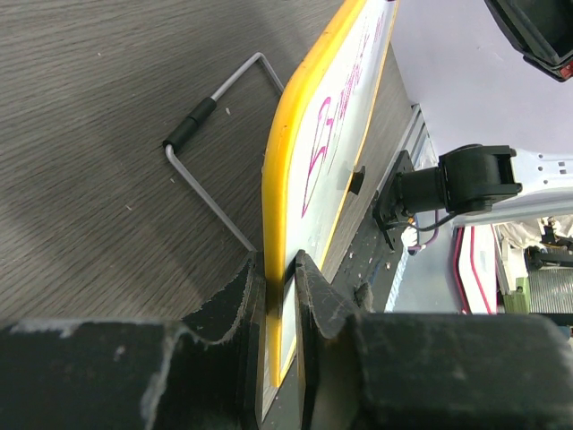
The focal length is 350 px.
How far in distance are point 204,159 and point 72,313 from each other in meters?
0.126

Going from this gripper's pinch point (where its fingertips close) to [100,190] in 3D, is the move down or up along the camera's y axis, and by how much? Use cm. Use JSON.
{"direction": "up", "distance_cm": 3.2}

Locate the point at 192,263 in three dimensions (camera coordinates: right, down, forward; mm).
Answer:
(-61, 30, 223)

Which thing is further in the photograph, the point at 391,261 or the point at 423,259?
the point at 423,259

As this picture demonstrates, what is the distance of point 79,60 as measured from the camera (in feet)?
0.608

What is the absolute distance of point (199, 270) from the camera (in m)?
0.226

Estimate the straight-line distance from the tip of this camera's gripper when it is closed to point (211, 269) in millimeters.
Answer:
99

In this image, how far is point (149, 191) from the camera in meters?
0.207

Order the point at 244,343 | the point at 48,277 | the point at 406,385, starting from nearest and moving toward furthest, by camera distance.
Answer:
the point at 406,385 < the point at 244,343 < the point at 48,277

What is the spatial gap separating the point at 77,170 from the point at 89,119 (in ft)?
0.098

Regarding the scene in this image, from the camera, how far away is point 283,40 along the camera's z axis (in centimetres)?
35.5

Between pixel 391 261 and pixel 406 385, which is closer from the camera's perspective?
pixel 406 385

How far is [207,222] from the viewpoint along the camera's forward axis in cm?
23.8

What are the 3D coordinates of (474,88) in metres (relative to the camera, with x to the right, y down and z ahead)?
(0.358, -0.245, 0.664)

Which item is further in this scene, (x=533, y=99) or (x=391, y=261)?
(x=533, y=99)

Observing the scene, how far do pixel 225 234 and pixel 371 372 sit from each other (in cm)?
22.3

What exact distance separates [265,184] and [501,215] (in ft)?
2.508

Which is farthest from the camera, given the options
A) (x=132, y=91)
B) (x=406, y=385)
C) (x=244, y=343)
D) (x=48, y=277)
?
(x=132, y=91)

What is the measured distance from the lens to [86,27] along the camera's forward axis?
7.54 inches

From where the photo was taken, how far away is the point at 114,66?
0.661 feet

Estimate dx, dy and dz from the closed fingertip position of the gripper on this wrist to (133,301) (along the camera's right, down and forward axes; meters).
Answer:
(-0.080, 0.027, 0.040)

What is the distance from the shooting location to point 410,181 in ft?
1.651

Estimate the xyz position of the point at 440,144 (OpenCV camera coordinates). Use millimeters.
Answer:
(333, -157, 758)

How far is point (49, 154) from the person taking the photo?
0.548 ft

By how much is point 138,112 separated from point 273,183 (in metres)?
0.158

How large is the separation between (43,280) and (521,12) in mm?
294

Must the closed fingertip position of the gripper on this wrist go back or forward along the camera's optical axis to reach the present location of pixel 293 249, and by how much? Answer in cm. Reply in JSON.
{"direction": "back", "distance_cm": 2.2}
